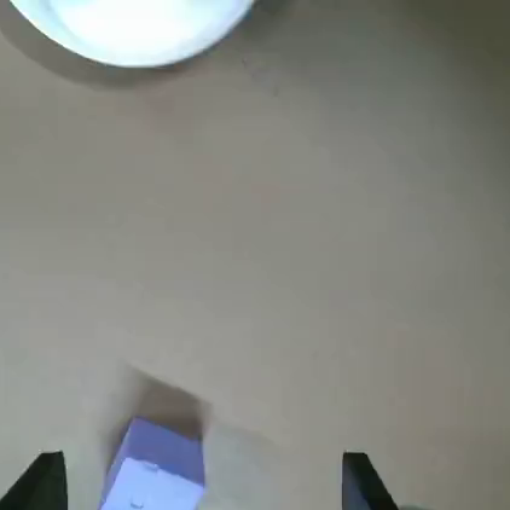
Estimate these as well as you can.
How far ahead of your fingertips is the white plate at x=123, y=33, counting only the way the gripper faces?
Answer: 16.8 cm.
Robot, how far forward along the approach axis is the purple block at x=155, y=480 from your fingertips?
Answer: 13.5 cm.
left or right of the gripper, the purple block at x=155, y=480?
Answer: Left.
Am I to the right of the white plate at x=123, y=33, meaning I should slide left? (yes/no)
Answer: Yes.
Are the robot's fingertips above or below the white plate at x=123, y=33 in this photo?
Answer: Below.
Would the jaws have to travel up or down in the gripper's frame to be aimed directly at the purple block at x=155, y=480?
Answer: Down.
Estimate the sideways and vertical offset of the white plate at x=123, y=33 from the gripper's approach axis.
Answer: 6.3 cm to the left, 20.3 cm up.
